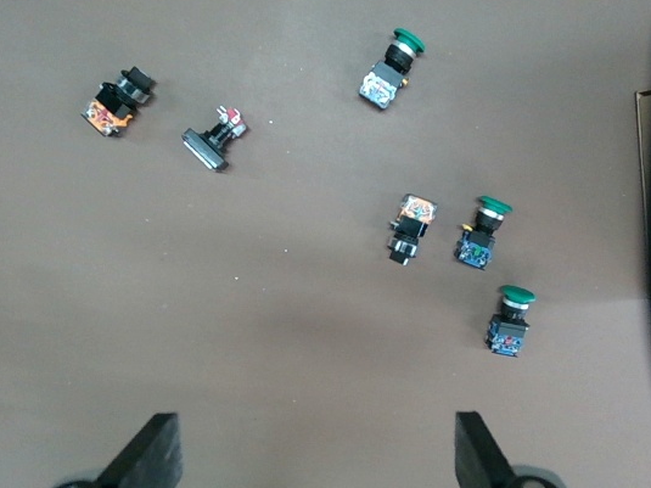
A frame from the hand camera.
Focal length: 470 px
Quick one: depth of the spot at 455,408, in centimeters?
57.8 centimeters.
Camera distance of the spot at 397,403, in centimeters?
58.0 centimeters.
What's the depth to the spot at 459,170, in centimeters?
53.1 centimeters.
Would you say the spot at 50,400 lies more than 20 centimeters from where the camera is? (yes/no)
Yes.
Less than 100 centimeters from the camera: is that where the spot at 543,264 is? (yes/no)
Yes.
